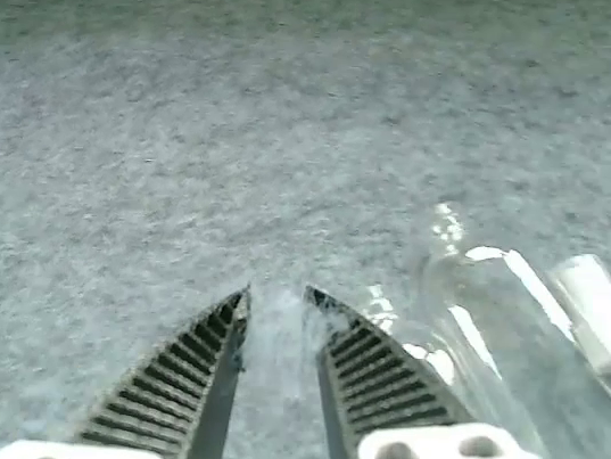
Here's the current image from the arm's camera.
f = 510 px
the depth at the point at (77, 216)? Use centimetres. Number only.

22

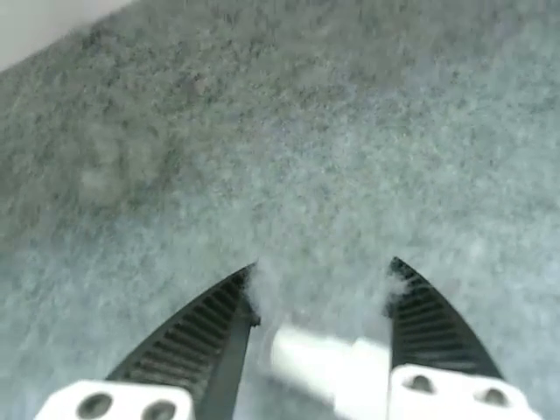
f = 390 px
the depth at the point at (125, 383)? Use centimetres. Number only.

8

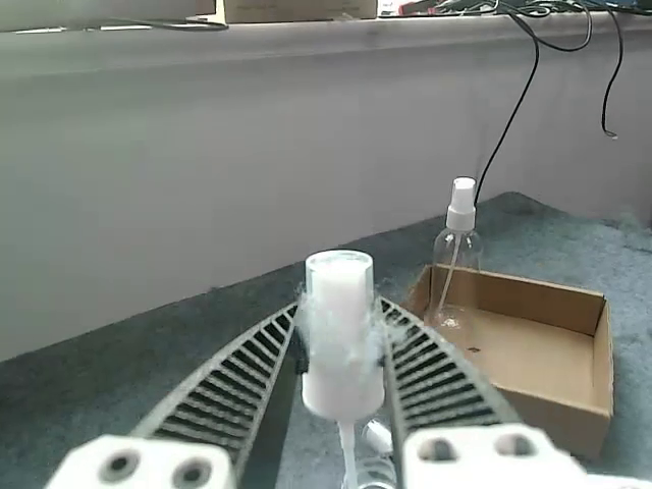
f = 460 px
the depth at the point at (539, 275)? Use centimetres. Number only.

52

